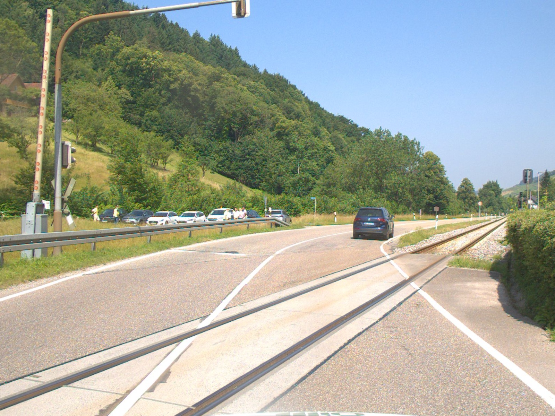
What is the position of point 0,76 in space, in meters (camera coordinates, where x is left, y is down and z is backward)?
(30.31, -13.74, -61.89)

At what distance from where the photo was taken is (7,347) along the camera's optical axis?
5.84m

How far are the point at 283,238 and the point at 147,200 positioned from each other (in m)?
40.7

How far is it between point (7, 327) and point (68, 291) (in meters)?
2.56

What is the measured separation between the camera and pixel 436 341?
6244mm

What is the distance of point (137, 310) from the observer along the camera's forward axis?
25.7ft

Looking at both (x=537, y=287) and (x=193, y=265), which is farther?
(x=193, y=265)

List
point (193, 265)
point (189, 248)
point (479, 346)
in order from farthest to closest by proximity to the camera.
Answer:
point (189, 248)
point (193, 265)
point (479, 346)

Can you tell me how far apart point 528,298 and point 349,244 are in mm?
11794

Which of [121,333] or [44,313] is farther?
[44,313]

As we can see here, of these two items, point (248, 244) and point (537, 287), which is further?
point (248, 244)

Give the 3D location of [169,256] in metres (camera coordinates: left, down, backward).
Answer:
(2.90, 1.24, -15.14)

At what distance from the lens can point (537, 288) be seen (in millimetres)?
9767

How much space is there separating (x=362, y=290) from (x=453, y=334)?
3.33 metres

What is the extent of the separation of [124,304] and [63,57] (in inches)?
295

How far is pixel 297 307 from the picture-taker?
8179 mm

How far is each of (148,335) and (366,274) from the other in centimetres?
664

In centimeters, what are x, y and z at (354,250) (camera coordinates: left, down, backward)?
(-262, 137, -1903)

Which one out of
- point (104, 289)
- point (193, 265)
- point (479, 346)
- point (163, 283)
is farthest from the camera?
point (193, 265)

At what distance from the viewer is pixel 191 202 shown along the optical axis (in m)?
69.2

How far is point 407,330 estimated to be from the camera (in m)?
6.94

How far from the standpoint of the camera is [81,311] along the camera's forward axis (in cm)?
758

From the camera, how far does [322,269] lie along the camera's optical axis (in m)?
13.0
